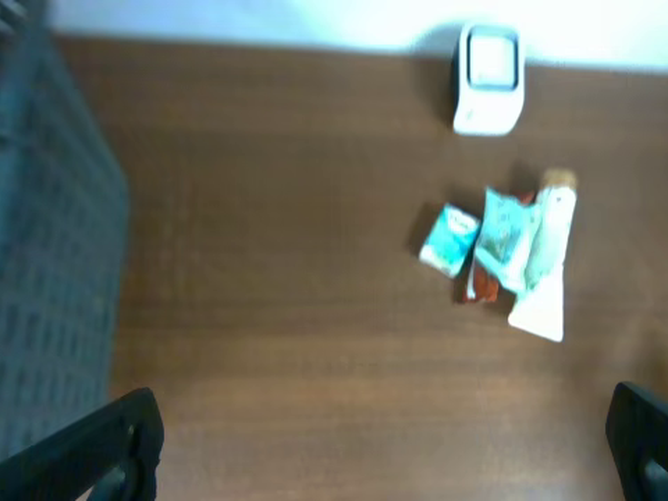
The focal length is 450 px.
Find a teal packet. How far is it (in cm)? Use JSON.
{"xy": [457, 228], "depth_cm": 56.5}
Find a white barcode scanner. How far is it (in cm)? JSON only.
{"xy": [490, 53], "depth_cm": 60.2}
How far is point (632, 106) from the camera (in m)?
0.710
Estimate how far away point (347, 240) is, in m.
0.574
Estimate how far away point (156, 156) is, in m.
0.581
